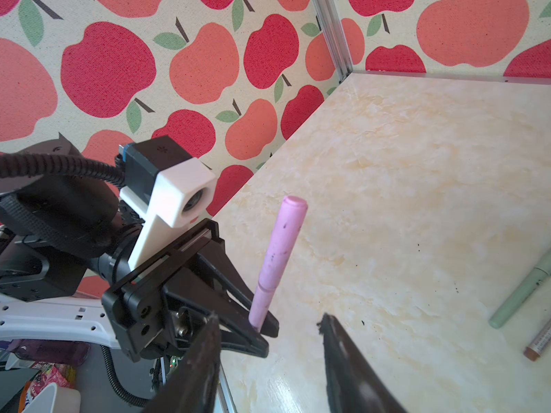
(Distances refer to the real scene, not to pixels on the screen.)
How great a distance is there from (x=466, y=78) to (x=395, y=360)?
53.8 centimetres

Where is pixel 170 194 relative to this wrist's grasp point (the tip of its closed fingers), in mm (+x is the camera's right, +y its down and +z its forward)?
(-54, -53, 29)

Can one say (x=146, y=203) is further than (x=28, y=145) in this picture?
No

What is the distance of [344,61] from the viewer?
72.4 cm

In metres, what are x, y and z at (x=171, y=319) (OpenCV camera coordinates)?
(-0.075, 0.076, 0.168)

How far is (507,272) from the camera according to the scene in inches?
11.53

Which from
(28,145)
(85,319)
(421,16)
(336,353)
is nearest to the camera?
(336,353)

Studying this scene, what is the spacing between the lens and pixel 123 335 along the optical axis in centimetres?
15.7

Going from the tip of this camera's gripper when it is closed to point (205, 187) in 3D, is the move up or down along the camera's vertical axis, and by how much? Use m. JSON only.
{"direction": "up", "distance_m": 0.058}

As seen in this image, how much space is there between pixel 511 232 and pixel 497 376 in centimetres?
16.4

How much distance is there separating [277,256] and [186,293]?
76 mm

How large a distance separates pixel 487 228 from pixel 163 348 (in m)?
0.414

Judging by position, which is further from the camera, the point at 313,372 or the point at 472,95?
the point at 472,95

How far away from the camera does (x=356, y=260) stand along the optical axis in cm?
39.5

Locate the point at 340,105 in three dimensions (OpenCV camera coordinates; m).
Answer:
(0.182, -0.270, 0.647)

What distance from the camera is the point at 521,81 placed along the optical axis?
1.377ft

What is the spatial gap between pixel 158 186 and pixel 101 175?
0.043 m

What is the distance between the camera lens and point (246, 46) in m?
0.582

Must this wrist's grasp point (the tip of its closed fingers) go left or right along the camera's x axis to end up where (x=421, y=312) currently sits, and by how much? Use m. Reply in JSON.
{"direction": "right", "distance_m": 0.195}

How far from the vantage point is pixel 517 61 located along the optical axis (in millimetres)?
425

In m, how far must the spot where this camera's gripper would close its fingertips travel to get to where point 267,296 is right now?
0.045

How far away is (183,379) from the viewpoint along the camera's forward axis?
67 mm

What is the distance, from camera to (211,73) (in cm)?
56.6

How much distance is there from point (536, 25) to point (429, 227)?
0.361m

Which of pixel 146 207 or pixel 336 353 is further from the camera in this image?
pixel 146 207

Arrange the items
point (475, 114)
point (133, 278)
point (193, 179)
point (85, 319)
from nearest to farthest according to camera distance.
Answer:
point (193, 179) < point (133, 278) < point (85, 319) < point (475, 114)

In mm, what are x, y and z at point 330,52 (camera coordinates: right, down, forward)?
(173, -457, 717)
